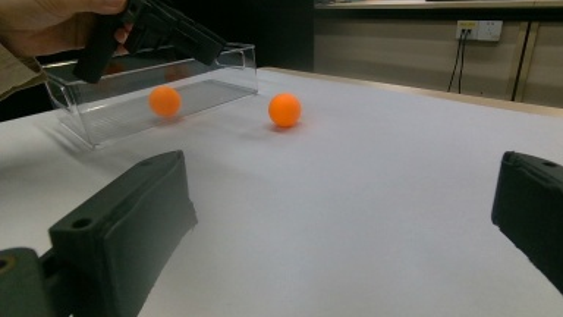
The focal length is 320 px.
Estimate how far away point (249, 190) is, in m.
0.27
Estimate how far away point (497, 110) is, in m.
0.40
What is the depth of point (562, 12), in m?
1.19
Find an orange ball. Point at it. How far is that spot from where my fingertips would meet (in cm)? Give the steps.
Where the fingertips would meet: at (335, 159), depth ≈ 11.2 cm
Orange ball: at (286, 107), depth ≈ 37.1 cm
Ahead = object depth - fingertip depth = 37.1 - 11.2 = 25.9 cm
Right of the fingertips ≈ -3.6 cm
Down from the fingertips ≈ -4.4 cm
Distance = sqrt(ahead^2 + right^2 + down^2) = sqrt(25.9^2 + (-3.6)^2 + (-4.4)^2) = 26.5 cm
